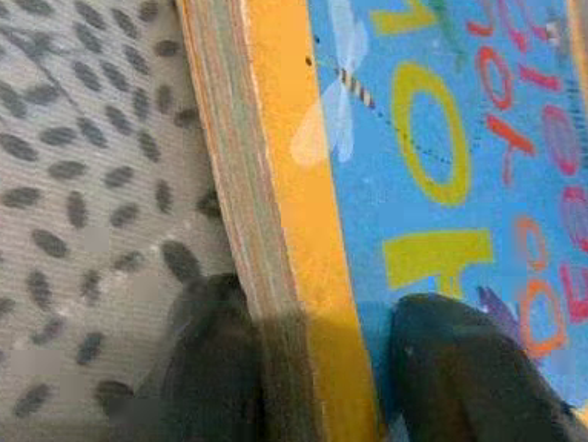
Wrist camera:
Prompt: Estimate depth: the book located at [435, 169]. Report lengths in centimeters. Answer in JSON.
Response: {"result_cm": 12.9}

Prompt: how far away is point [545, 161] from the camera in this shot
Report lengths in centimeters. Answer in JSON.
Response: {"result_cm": 18.4}

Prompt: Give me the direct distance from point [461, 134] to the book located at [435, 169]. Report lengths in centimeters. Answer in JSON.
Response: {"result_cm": 1.7}

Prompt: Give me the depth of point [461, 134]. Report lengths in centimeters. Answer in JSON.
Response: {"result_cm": 14.2}

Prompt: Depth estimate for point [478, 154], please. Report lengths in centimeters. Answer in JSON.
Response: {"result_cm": 14.6}

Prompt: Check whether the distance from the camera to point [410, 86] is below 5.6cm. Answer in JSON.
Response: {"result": false}

